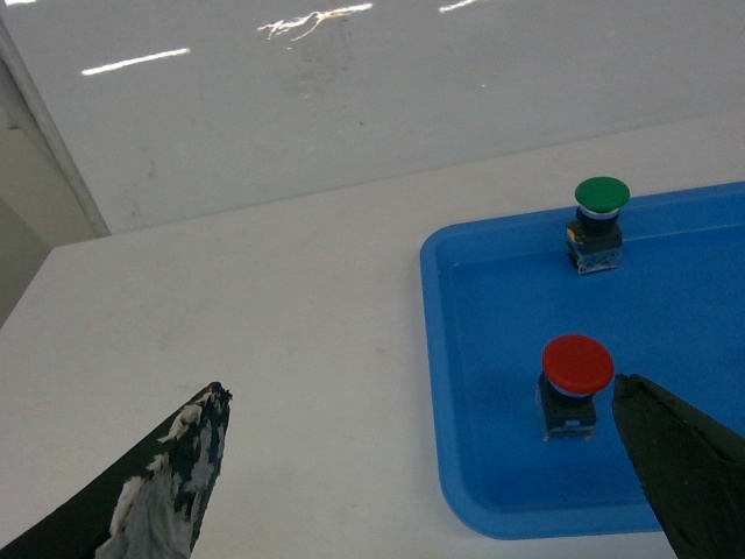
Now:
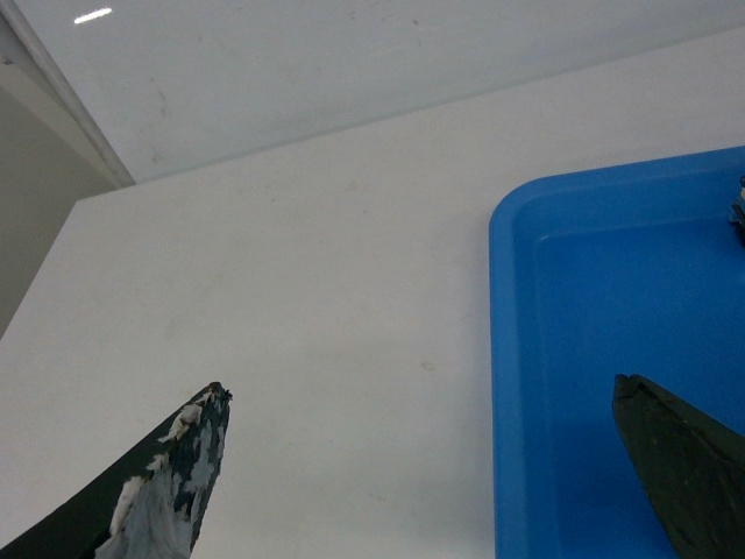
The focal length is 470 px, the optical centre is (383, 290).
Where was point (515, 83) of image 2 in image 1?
[431, 168]
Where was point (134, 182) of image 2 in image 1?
[110, 233]
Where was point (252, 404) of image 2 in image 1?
[245, 388]
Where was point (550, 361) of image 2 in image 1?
[464, 339]
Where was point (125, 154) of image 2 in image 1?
[106, 208]
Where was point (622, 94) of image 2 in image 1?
[502, 178]
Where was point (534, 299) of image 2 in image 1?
[452, 302]
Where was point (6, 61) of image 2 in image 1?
[12, 126]
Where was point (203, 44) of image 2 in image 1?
[193, 126]
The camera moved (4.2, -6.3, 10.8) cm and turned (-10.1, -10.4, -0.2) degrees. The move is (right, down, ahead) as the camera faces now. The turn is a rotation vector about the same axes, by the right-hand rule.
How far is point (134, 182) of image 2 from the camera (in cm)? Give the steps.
Same point in image 1: (110, 233)
Lens distortion: small
Without the rotation = (110, 233) rotated by (10.1, 10.4, 0.2) degrees = (207, 154)
Shift in x = 207 - 134 = 73 px
Pixels from centre = 207 - 383 = -176 px
Depth = (focal length * move right - pixels from centre * move ahead) / shift = (470 * 4.2 - (-176) * 10.8) / 73 = (1974 - (-1900.8)) / 73 = 3874.8 / 73 = 53.1 cm
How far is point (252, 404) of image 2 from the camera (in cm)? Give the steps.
Same point in image 1: (245, 388)
Lens distortion: small
Without the rotation = (245, 388) rotated by (10.1, 10.4, 0.2) degrees = (336, 301)
Shift in y = 301 - 404 = -103 px
Pixels from centre = 301 - 290 = 11 px
Depth = (focal length * move down - pixels from centre * move ahead) / shift = (470 * (-6.3) - 11 * 10.8) / (-103) = (-2961 - 118.8) / (-103) = -3079.8 / (-103) = 29.9 cm
